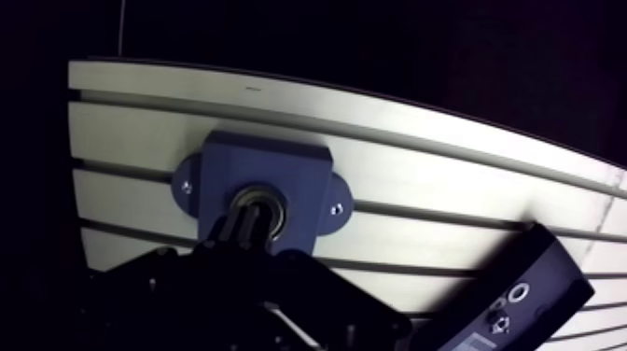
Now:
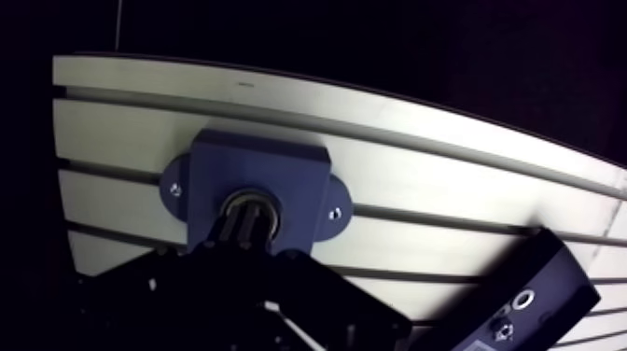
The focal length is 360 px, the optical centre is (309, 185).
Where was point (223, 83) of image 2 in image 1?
[232, 87]
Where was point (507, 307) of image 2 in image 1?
[502, 300]
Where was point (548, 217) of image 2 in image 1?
[541, 213]
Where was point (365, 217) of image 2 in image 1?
[365, 212]
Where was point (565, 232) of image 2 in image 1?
[558, 227]
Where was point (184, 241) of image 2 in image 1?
[195, 237]
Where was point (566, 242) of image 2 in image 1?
[559, 236]
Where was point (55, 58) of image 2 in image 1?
[71, 63]
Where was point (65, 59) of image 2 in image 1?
[81, 64]
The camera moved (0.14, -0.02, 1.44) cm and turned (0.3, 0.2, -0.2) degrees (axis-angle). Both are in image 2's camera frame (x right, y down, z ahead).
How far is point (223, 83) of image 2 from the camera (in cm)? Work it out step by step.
Match in image 1: (232, 87)
Lens distortion: small
With the camera's turn undone = (232, 87) rotated by (-0.3, -0.2, 0.2) degrees = (231, 89)
Disparity in x = 231 - 223 = 8 px, too small to triangulate
Depth by eye ~ 19.1 cm
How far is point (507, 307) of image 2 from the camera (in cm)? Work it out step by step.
Match in image 1: (502, 300)
Lens distortion: too large to triangulate
Depth by eye ~ 26.9 cm
